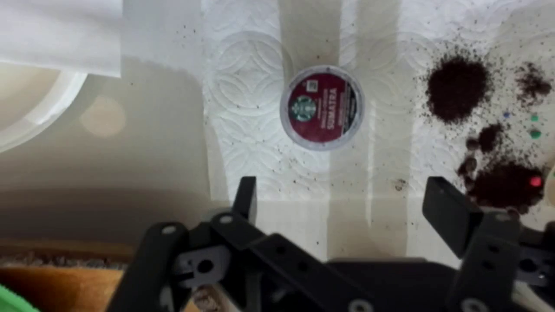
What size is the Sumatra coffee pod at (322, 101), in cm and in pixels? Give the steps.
Physical size ≈ 4.8 cm
Endpoints: (322, 65), (322, 150)
Apparent size = 150 − 65 = 85 px
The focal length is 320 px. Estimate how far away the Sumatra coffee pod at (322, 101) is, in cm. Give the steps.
Depth = focal length × physical size ÷ apparent size = 320 × 4.8 ÷ 85 = 18.1 cm
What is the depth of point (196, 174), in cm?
23.6
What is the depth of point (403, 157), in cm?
24.0
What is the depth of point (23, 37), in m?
0.17
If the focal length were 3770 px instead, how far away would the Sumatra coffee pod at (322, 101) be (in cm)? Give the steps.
Depth = focal length × physical size ÷ apparent size = 3770 × 4.8 ÷ 85 = 212.9 cm
